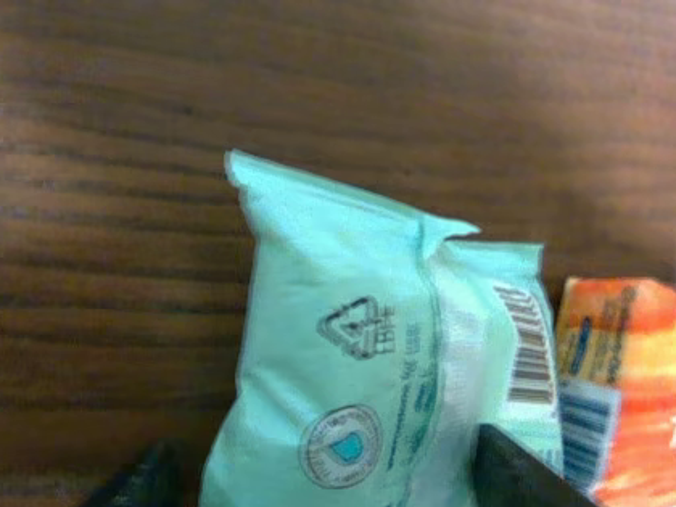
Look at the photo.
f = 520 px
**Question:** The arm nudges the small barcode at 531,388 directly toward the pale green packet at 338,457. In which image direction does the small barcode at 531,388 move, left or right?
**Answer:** Left

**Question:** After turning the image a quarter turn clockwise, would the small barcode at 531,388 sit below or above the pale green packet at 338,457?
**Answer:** Below

